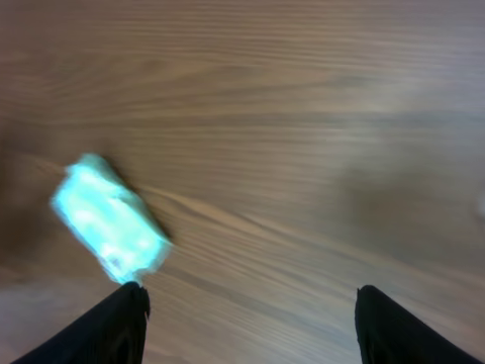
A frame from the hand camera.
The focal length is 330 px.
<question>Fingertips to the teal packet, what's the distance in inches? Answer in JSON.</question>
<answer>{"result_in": 10.7}</answer>
